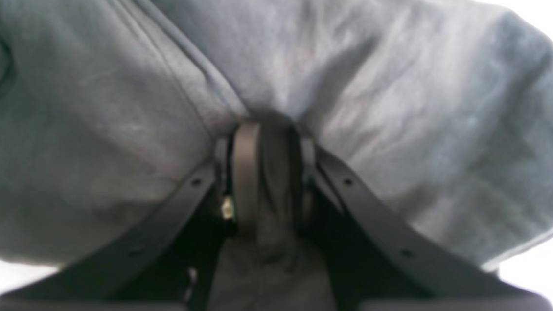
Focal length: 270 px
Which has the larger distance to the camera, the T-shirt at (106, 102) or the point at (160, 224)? the T-shirt at (106, 102)
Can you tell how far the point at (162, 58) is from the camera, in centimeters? 10.5 cm
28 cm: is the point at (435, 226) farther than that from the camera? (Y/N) N
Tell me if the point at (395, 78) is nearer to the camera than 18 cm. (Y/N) Y
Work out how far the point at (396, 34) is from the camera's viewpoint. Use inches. 4.3 in
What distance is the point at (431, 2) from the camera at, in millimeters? 111 mm
